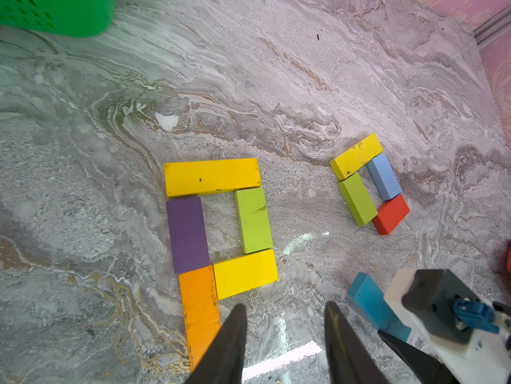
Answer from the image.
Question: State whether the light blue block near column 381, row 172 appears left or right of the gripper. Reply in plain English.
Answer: From what I can see, right.

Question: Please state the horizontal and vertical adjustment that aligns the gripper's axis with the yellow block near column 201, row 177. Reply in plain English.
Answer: Roughly 3.2 in left and 0.1 in up.

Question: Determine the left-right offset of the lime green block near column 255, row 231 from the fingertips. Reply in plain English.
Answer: 1.2 in left.

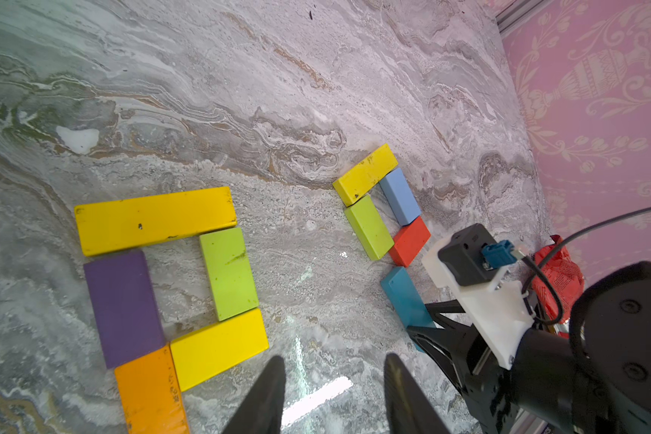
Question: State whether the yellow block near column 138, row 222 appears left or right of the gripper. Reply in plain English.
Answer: From what I can see, left.

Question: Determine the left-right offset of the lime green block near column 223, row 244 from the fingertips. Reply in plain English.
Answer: 3.3 in left.

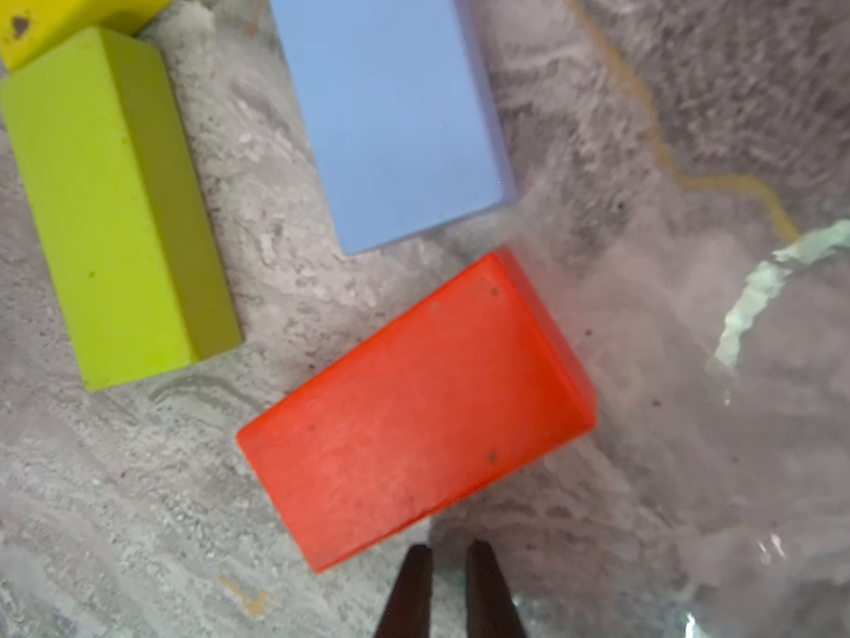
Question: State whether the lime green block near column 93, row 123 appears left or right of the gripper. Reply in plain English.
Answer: From what I can see, left.

